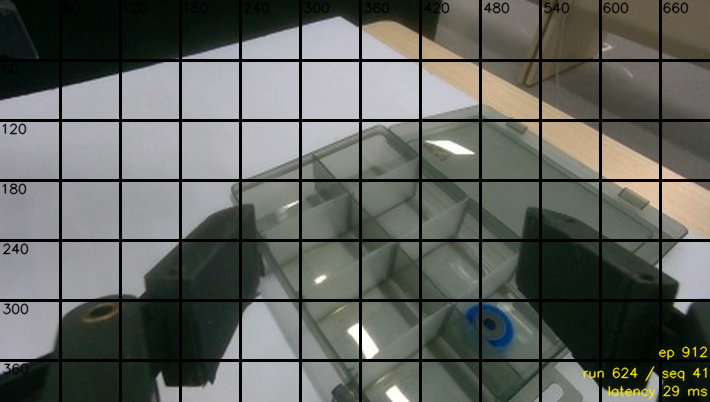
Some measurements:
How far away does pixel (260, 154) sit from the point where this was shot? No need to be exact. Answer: approximately 0.33 meters
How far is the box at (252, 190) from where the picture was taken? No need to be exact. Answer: approximately 0.25 meters
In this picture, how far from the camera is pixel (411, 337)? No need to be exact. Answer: approximately 0.18 meters
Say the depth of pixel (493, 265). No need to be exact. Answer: approximately 0.25 meters
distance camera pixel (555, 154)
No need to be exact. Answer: approximately 0.32 meters
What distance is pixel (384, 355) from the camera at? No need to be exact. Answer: approximately 0.18 meters
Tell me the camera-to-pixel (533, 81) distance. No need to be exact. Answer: approximately 1.65 meters
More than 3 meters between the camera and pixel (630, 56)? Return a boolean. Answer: false
